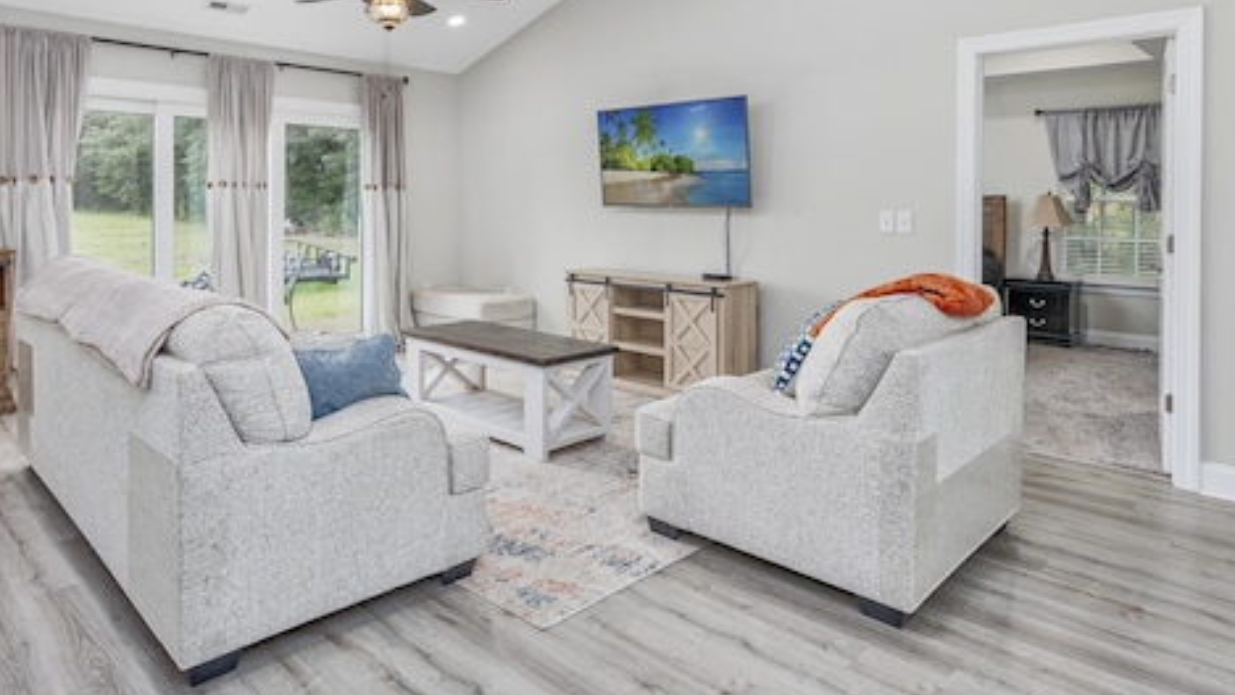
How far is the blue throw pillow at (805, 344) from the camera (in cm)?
286.5
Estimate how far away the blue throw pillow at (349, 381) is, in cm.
266.6
